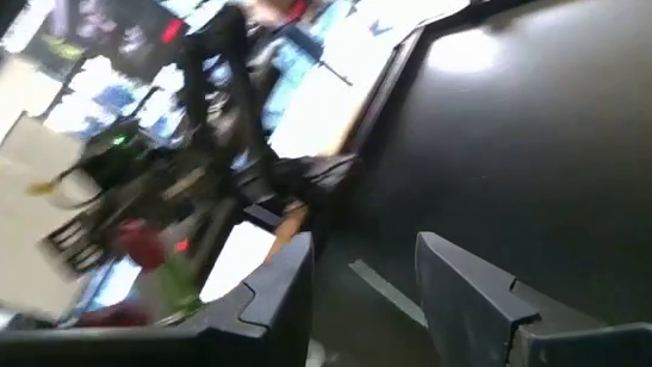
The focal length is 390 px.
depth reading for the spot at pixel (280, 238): 75.1 centimeters
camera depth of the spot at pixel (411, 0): 302.5 centimeters
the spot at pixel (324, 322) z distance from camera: 53.8 centimeters
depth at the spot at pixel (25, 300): 262.6 centimeters
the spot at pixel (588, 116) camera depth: 36.9 centimeters
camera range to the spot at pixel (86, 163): 42.2 centimeters
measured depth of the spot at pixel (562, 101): 40.1 centimeters
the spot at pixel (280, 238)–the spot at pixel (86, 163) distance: 39.3 centimeters
